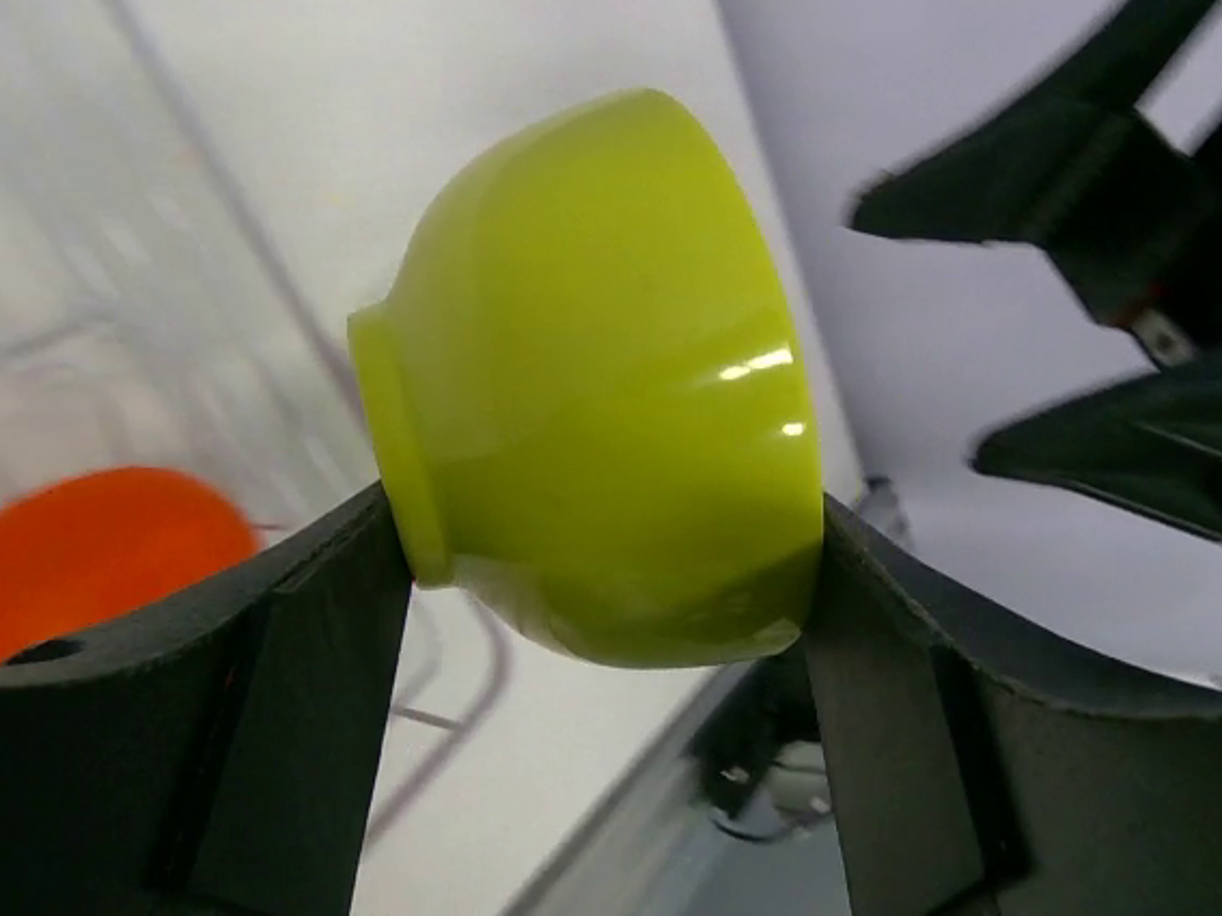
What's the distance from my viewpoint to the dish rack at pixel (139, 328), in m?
About 0.341 metres.
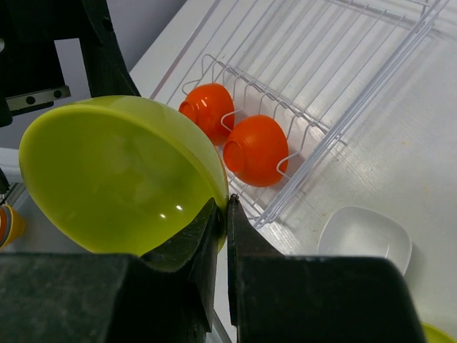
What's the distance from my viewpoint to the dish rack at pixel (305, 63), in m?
About 0.493 metres.
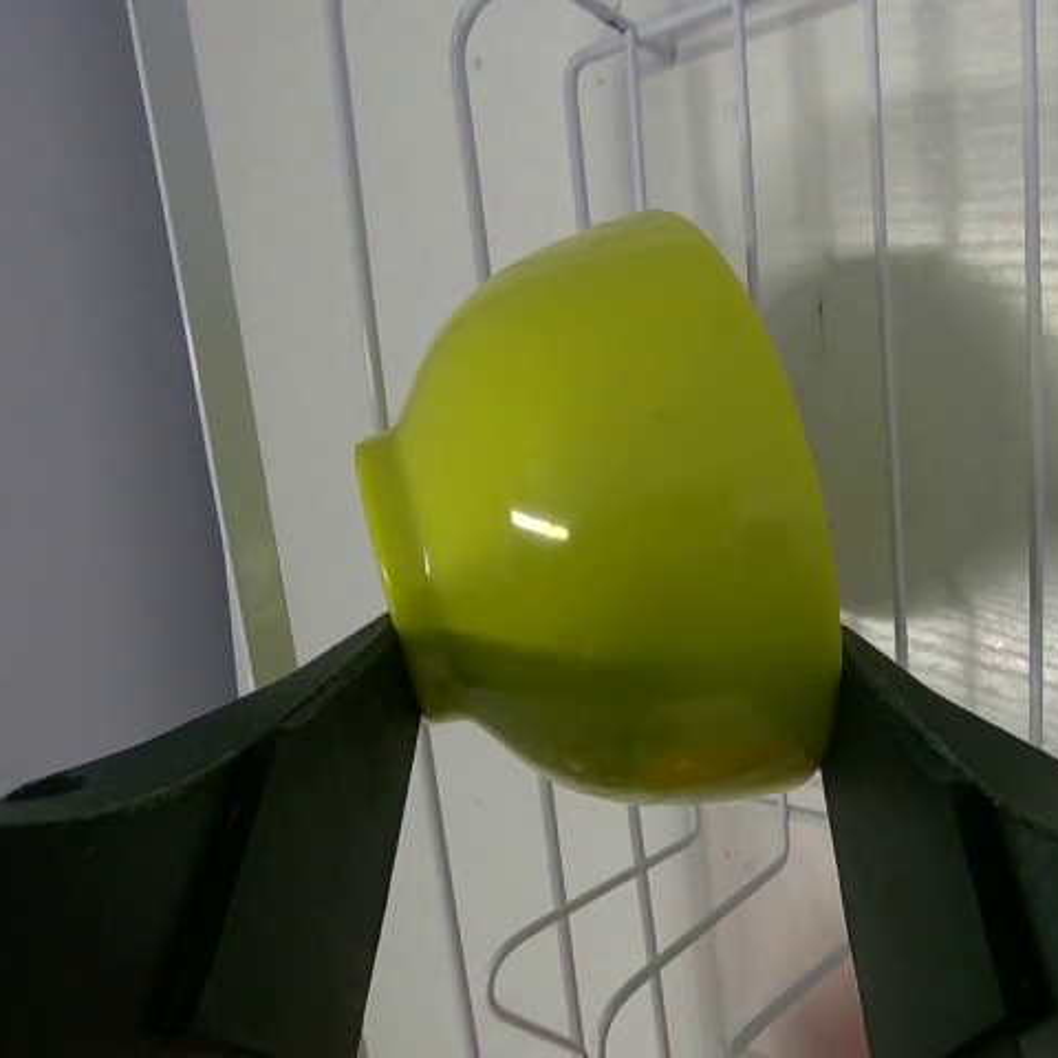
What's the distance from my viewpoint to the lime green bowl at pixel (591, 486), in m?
About 0.110 metres.
